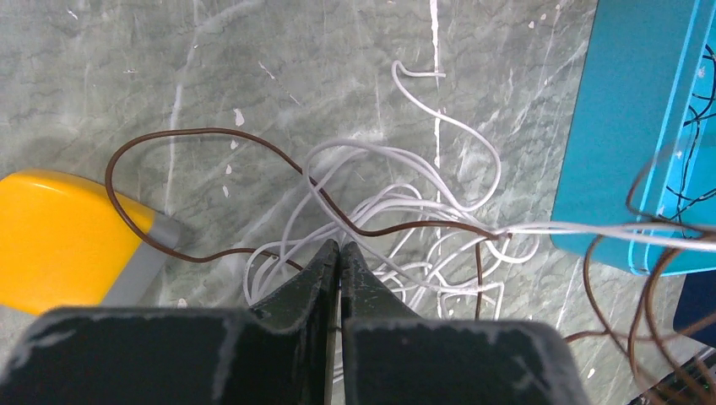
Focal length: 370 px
> Determine whether the spot at (x=698, y=304) is positioned farther from the camera than the spot at (x=562, y=192). True or false?
True.
> Determine whether the spot at (x=488, y=52) is positioned farther from the camera than the spot at (x=213, y=54). True or false?
True.
> Determine whether the spot at (x=611, y=118) is positioned farther from the camera than the spot at (x=345, y=83). True or false?
True.
> Estimate how far from the lens the spot at (x=232, y=56) is.
0.141 m.
> Distance, the spot at (x=213, y=54) to the spot at (x=698, y=304)?
0.491 m.
> Roughly how far is the spot at (x=345, y=83) from the spot at (x=488, y=52) in the actual scene?
0.088 m.
